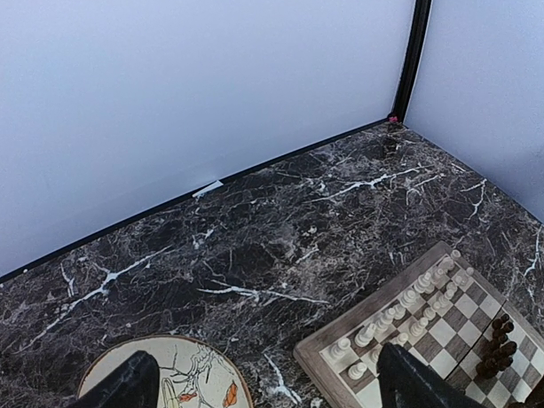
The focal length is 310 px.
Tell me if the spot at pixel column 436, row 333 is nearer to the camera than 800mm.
yes
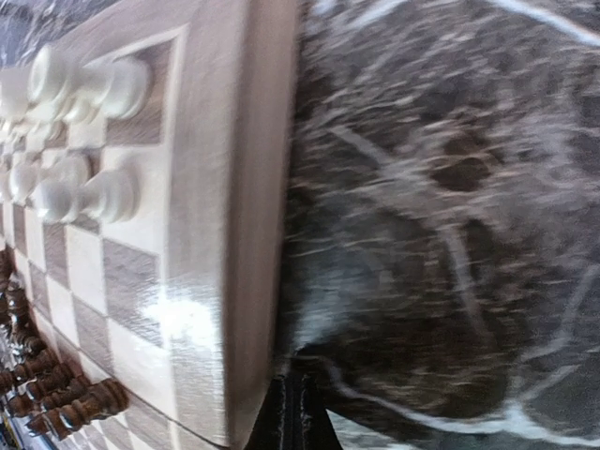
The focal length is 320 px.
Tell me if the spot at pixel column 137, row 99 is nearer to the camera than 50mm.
no
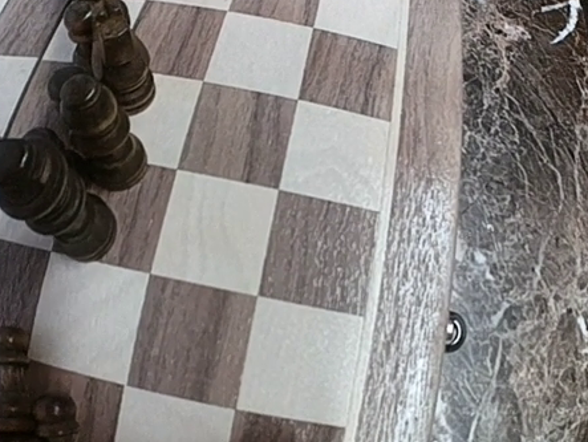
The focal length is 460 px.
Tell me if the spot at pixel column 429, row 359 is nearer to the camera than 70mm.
no
